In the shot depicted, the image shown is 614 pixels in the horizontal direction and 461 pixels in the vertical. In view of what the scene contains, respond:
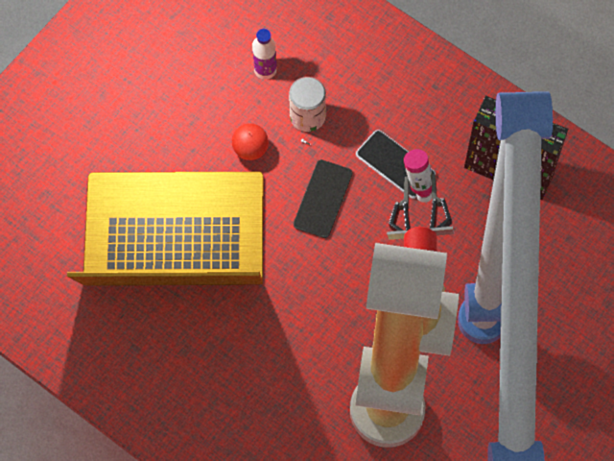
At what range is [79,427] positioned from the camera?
3984 mm

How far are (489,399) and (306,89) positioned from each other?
0.717 m

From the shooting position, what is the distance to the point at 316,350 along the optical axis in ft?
10.753

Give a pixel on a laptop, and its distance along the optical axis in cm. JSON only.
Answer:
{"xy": [173, 229], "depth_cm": 336.1}

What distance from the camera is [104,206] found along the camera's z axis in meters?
3.381

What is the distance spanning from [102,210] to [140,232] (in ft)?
0.305

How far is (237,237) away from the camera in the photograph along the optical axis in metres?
3.353

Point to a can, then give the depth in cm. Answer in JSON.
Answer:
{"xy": [307, 104], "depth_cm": 335.8}

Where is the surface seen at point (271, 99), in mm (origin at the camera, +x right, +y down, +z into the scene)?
(-75, -273, 3485)

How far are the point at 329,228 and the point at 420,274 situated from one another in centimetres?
68.1

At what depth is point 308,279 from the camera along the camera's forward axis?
131.21 inches

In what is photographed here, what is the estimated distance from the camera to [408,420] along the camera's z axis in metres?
3.187

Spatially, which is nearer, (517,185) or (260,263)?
(517,185)

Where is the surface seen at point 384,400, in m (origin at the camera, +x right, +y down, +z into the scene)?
(0.139, 0.306, 3.004)

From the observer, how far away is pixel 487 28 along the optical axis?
4389 millimetres

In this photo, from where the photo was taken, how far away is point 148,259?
131.34 inches

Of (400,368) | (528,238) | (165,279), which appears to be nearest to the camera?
(528,238)

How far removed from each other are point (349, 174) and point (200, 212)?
12.39 inches

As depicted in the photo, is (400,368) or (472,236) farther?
(472,236)
